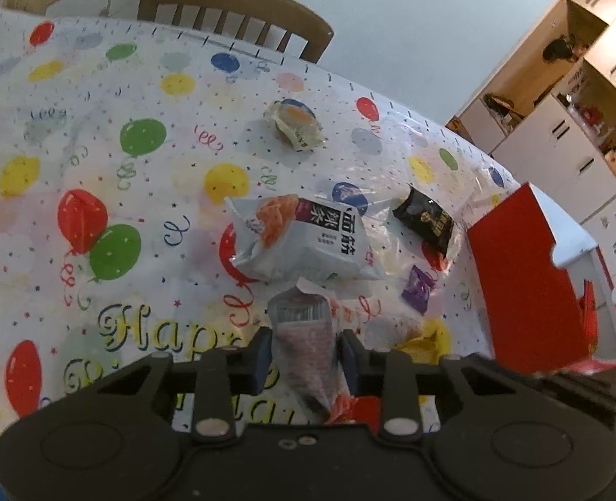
Q: Tell me the depth offset from the surface at column 464, row 500 to the surface at column 319, row 106. Tell me briefly.
A: About 34 centimetres further away.
Q: How far into the scene is the surface at column 365, row 262, counting from the camera? Tell me briefly.
A: About 24 centimetres.
Q: Camera-wise, the surface at column 82, row 37 or the surface at column 178, row 353, which is closer? Tell me briefly.
A: Should be the surface at column 178, row 353.
Q: In this picture, how far from the camera is the surface at column 199, row 70? Tell me briefly.
A: 33 centimetres, roughly.
Q: The surface at column 431, row 312: less than 60 centimetres from camera? Return a boolean.
A: true
Q: I want to know how far the surface at column 199, row 70 is from the surface at column 319, row 106. Tell me briefly.
A: approx 16 centimetres
Q: Length of the straight line joining the surface at column 464, row 500 and the surface at column 431, row 312? Tell me briefly.
A: About 25 centimetres apart.
